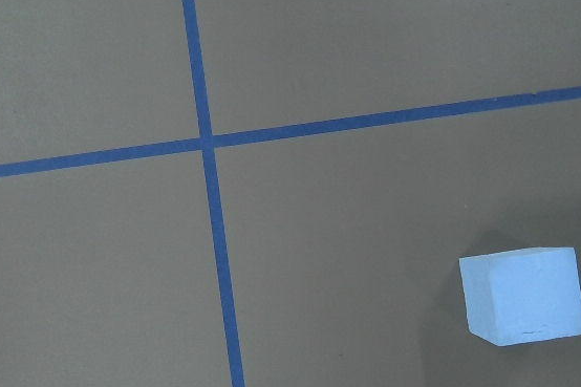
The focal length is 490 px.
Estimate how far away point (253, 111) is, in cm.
39.4
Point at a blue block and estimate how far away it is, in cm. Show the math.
Position in the image: (524, 296)
Opposite edges: (465, 304), (580, 288)
Size in the image = sqrt((580 - 465)^2 + (304 - 288)^2) = 116 px
Real size ≈ 8.0 cm
Distance from the camera = focal length * real size / size in the image = 490 * 8.0 / 116 = 33.8 cm
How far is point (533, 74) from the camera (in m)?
0.394
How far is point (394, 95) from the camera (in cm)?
39.4
